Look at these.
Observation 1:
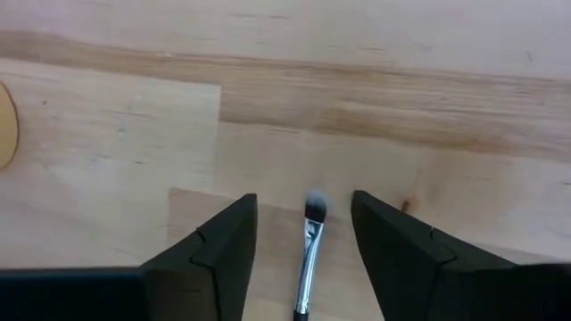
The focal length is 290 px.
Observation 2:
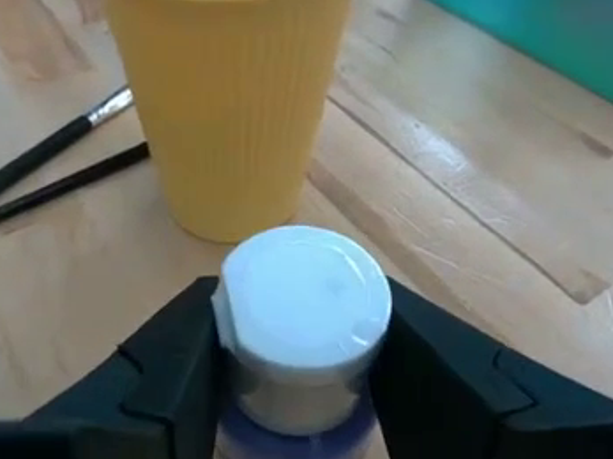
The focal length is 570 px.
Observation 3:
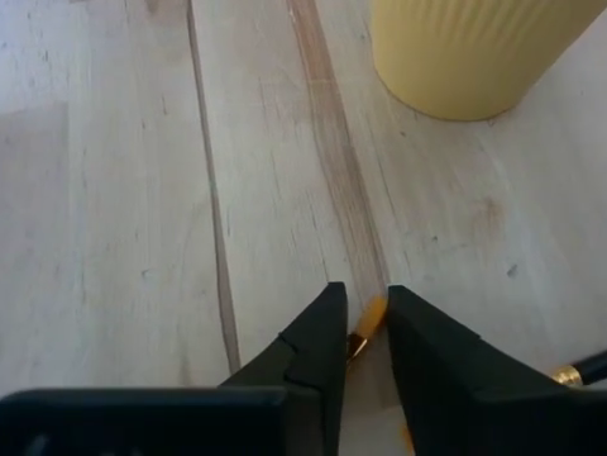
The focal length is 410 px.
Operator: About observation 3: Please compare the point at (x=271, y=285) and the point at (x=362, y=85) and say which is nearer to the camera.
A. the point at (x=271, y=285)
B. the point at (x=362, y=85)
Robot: A
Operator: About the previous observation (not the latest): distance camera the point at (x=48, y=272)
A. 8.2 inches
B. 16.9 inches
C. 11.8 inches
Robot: A
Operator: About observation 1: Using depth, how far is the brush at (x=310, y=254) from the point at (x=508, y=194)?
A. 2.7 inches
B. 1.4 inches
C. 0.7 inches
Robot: A
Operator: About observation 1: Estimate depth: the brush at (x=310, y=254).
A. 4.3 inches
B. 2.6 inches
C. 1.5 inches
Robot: A
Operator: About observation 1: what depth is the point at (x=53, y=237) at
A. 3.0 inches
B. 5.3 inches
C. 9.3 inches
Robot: B
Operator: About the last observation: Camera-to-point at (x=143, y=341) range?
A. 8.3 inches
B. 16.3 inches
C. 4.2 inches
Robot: C
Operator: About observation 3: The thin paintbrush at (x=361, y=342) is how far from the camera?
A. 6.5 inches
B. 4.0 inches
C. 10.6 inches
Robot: B
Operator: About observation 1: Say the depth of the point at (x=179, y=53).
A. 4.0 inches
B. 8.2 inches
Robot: A
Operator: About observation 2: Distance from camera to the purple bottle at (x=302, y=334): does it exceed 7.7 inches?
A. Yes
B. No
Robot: B
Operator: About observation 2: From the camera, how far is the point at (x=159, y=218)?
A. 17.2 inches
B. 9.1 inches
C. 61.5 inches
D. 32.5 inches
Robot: B
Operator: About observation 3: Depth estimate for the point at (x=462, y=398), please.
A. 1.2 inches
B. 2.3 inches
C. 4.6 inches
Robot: B
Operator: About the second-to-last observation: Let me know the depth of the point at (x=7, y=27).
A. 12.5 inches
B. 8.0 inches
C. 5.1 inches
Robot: A
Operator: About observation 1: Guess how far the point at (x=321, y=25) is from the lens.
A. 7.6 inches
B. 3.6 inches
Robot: B
